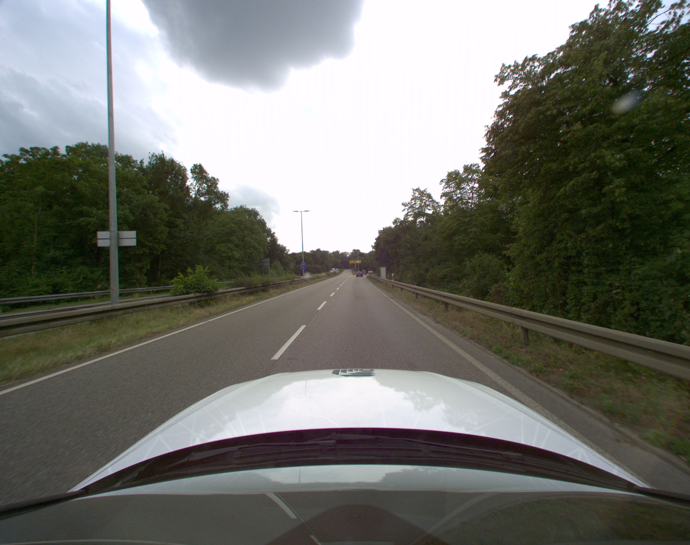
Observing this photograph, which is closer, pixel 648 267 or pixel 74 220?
pixel 648 267

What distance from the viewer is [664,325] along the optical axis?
200 inches

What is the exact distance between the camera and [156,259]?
32063 millimetres

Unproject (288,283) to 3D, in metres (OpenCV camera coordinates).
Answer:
(-6.24, 1.27, 26.06)

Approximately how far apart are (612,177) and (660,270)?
9.20ft

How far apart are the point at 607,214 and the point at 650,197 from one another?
82 cm

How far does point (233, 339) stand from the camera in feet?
19.5

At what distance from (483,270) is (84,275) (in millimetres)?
31488

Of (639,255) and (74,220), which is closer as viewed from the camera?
(639,255)

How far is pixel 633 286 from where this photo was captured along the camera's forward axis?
20.1 ft

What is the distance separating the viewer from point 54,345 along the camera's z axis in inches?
193

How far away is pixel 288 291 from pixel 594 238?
18.2 m

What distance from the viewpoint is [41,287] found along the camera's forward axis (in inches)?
735

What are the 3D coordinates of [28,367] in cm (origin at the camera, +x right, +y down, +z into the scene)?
(-496, 147, 398)

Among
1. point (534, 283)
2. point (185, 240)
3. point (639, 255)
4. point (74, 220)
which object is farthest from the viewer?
point (185, 240)

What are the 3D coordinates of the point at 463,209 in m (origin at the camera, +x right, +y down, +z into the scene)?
(11.26, -6.02, 25.63)

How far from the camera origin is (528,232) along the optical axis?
9.45 m

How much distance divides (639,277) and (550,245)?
2.61 metres

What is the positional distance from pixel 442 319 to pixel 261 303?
891 centimetres

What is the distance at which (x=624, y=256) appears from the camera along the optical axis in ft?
22.4

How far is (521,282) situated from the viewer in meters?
11.1

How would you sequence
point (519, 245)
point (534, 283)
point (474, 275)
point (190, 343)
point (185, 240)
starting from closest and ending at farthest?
point (190, 343)
point (534, 283)
point (519, 245)
point (474, 275)
point (185, 240)

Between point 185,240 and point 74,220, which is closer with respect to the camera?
point 74,220
